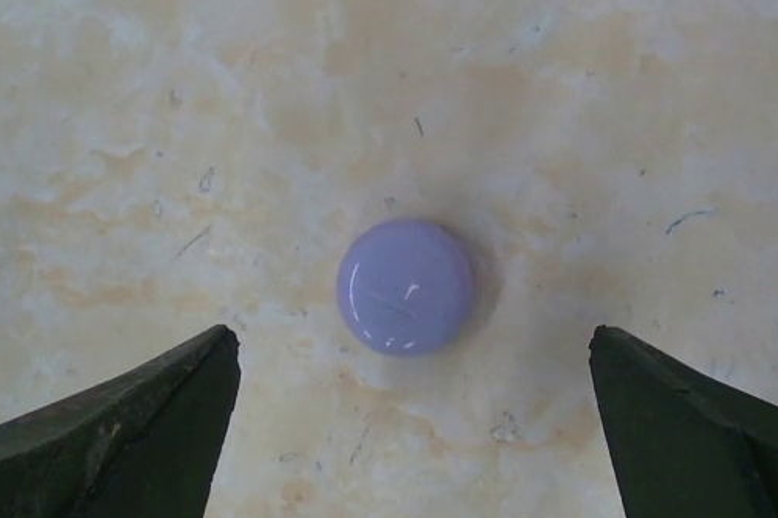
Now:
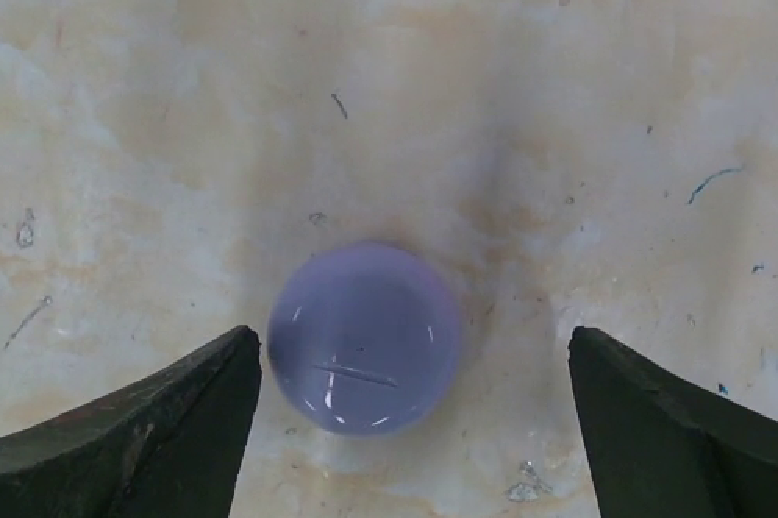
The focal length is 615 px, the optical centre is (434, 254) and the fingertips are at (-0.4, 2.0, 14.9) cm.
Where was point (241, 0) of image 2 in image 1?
[367, 50]
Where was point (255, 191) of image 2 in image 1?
[352, 177]
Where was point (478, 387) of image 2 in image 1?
[482, 346]
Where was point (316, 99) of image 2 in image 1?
[404, 120]
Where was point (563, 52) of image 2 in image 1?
[583, 108]
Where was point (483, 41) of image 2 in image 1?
[526, 94]
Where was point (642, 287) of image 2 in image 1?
[620, 292]
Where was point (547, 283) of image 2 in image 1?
[546, 276]
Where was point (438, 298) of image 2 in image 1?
[464, 272]
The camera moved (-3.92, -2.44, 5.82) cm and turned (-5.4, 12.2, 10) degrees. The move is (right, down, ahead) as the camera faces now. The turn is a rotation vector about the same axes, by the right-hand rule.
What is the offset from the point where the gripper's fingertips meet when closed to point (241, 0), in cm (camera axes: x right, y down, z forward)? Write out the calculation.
Match in image 1: (367, 50)
Lens distortion: small
Corrected for the turn = (367, 50) rotated by (5.4, -12.2, -10) degrees = (181, -2)
Parallax in x = 181 - 241 = -60 px
Pixels from centre = 181 - 434 = -253 px
Depth = (focal length * move right - pixels from centre * move ahead) / parallax = (615 * (-3.92) - (-253) * 5.82) / (-60) = (-2410.8 - (-1472.46)) / (-60) = -938.34 / (-60) = 15.6 cm
Right of the camera = (x - centre x) * depth / focal length = (241 - 434) * 15.6 / 615 = -4.9 cm
Down from the camera = (y - centre y) * depth / focal length = (0 - 254) * 15.6 / 615 = -6.4 cm
Offset = (right, down, depth) - fingertips = (-4.9, -6.4, 15.6) - (-0.4, 2.0, 14.9) = (-4.5, -8.4, 0.7) cm
Between the fingers? no
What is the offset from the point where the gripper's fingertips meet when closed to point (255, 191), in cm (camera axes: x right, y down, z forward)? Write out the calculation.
Match in image 1: (352, 177)
Lens distortion: small
Corrected for the turn = (352, 177) rotated by (5.4, -12.2, -10) degrees = (192, 140)
Parallax in x = 192 - 255 = -63 px
Pixels from centre = 192 - 434 = -242 px
Depth = (focal length * move right - pixels from centre * move ahead) / parallax = (615 * (-3.92) - (-242) * 5.82) / (-63) = (-2410.8 - (-1408.44)) / (-63) = -1002.36 / (-63) = 15.9 cm
Right of the camera = (x - centre x) * depth / focal length = (255 - 434) * 15.9 / 615 = -4.6 cm
Down from the camera = (y - centre y) * depth / focal length = (191 - 254) * 15.9 / 615 = -1.6 cm
Offset = (right, down, depth) - fingertips = (-4.6, -1.6, 15.9) - (-0.4, 2.0, 14.9) = (-4.2, -3.6, 1.0) cm
Between the fingers? no
